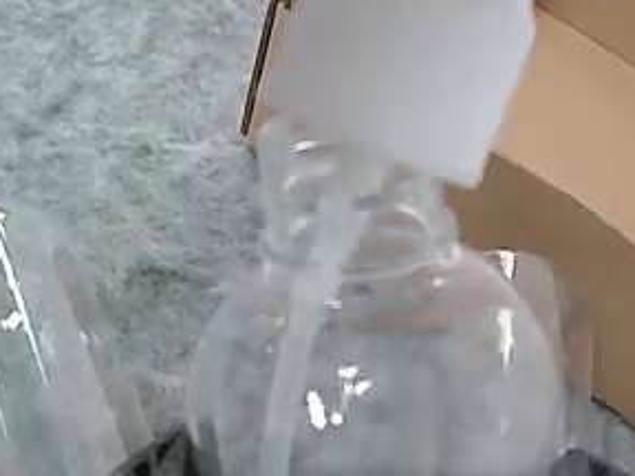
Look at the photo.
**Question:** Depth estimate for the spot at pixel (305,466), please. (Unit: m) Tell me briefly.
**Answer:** The camera is separated from the spot at pixel (305,466) by 0.111 m.

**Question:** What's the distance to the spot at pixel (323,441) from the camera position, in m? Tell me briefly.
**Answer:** The z-distance from the camera to the spot at pixel (323,441) is 0.111 m.

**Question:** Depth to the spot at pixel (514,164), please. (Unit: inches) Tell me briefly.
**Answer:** The spot at pixel (514,164) lies at roughly 9.0 in from the camera.

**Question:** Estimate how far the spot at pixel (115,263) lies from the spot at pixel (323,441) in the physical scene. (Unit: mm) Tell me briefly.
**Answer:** Between the spot at pixel (323,441) and the spot at pixel (115,263), the distance is 147 mm.

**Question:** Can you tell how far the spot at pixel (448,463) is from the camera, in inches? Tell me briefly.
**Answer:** In this image, the depth of the spot at pixel (448,463) is roughly 4.4 in.

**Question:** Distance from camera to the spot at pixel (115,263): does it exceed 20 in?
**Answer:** No.

